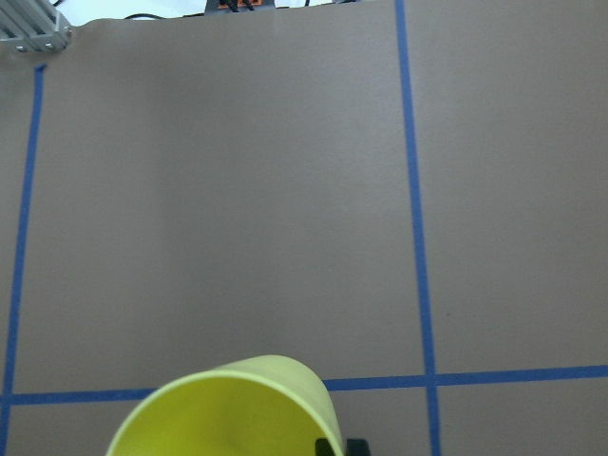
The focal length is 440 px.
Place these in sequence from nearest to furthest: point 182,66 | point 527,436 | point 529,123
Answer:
point 527,436, point 529,123, point 182,66

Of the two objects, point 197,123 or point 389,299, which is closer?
point 389,299

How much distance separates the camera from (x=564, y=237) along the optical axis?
418 mm

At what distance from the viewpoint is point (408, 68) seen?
462mm

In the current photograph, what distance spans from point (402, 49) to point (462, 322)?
287mm

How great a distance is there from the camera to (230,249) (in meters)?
0.43

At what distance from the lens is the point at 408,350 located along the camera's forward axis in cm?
40.4

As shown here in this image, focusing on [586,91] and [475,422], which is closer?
[475,422]

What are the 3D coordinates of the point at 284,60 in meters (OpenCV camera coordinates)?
(-0.021, -0.179, 0.472)

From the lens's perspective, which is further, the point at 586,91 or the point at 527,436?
the point at 586,91

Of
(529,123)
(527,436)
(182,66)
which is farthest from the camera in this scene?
(182,66)

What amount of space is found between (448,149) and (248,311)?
0.838ft

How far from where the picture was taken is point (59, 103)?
475 mm

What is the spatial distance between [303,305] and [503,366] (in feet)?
0.62

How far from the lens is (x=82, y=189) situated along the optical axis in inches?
17.79

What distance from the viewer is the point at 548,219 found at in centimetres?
42.2

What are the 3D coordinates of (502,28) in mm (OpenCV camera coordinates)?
(211, -212, 466)

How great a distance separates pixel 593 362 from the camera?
39.4 centimetres

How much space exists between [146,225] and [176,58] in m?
0.19

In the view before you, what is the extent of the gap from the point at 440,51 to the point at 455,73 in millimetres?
30

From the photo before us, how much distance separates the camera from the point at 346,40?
47.3cm

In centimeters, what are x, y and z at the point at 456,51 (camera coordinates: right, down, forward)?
(16.1, -18.5, 46.3)

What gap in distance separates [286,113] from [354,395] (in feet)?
0.94
